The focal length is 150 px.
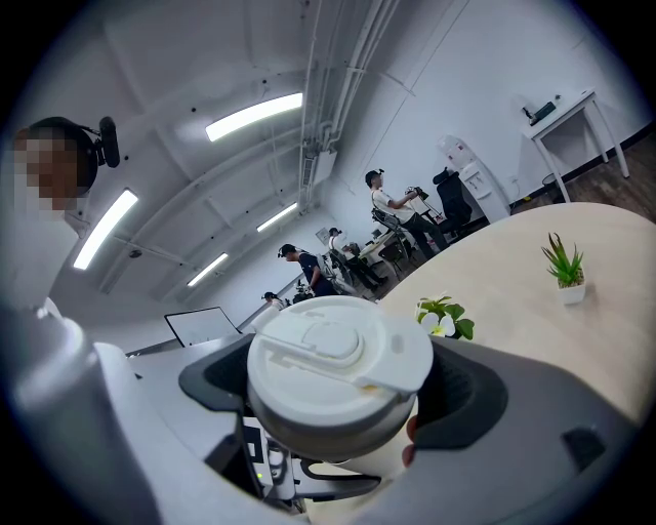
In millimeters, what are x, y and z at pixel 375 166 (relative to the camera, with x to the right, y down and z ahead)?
(841, -1759, 2617)

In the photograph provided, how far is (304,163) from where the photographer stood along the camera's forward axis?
2773mm

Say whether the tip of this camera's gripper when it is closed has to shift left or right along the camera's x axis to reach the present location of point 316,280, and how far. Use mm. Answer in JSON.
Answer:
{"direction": "left", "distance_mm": 198}

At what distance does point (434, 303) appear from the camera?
245mm

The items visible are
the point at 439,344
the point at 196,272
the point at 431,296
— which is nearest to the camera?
the point at 439,344

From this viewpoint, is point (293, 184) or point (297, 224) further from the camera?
point (297, 224)

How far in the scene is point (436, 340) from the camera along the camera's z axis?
7.0 cm

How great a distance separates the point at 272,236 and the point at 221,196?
6.535 feet

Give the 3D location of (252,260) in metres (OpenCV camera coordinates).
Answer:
(-2.187, 0.033, 4.062)

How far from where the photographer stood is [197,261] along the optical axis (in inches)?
118.48

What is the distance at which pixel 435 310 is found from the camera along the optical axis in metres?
0.229

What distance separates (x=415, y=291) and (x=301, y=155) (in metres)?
2.850

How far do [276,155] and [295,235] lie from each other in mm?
2436

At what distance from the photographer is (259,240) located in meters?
4.145

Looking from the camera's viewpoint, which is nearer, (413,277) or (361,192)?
(413,277)

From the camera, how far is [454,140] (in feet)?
4.350

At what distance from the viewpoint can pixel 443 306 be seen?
0.232 m

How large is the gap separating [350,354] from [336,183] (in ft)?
13.564

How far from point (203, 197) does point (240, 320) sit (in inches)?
120.04

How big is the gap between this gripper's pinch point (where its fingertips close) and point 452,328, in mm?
215

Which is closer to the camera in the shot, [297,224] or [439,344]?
[439,344]

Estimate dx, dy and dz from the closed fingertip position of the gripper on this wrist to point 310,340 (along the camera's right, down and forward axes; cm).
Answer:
(-0.4, -1.2, -3.4)

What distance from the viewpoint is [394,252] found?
2524 mm

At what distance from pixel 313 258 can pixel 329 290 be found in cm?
50.3

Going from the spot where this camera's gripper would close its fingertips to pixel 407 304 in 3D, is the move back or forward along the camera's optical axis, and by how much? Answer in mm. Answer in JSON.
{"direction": "forward", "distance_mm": 444}

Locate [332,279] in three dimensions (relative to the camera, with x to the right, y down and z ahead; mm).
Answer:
(23, 289, 2267)

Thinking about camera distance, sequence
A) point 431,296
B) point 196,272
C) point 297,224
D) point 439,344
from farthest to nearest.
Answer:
point 297,224 → point 196,272 → point 431,296 → point 439,344
